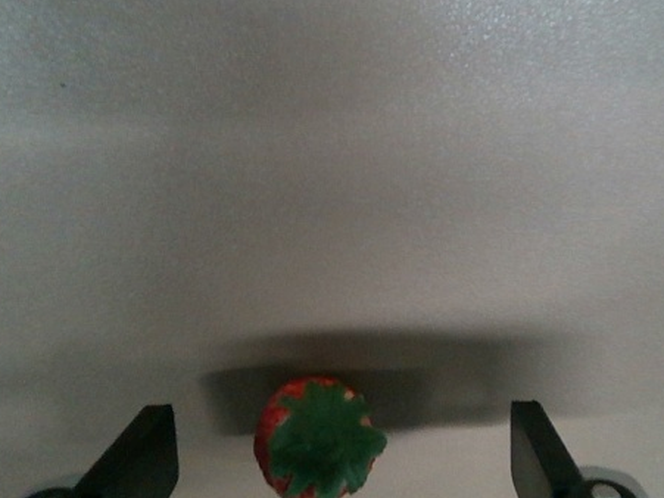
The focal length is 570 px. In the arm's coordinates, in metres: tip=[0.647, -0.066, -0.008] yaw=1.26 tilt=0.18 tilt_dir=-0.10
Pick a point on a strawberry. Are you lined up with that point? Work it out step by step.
Strawberry: pixel (318, 439)
Where the gripper would land: (344, 413)
Gap right in the picture ≈ -0.006 m
Gap up in the picture ≈ 0.009 m (as if seen from straight overhead; perspective puts the point's pixel below the landing spot)
Picture right, in the arm's axes = (cos(yaw), sin(yaw)) = (cos(1.26), sin(1.26)) = (0.306, 0.952)
Picture up, in the arm's axes = (-sin(yaw), cos(yaw)) = (-0.952, 0.306)
Move = gap right × picture right + gap up × picture up = -0.006 × (0.306, 0.952) + 0.009 × (-0.952, 0.306) = (-0.010, -0.003) m
Goal = tip + move = (0.647, -0.066) + (-0.010, -0.003) = (0.637, -0.069) m
Length of the move = √((-0.010)² + (-0.003)²) = 0.010 m
Lined up (within 0.02 m)? 0.010 < 0.02, so yes
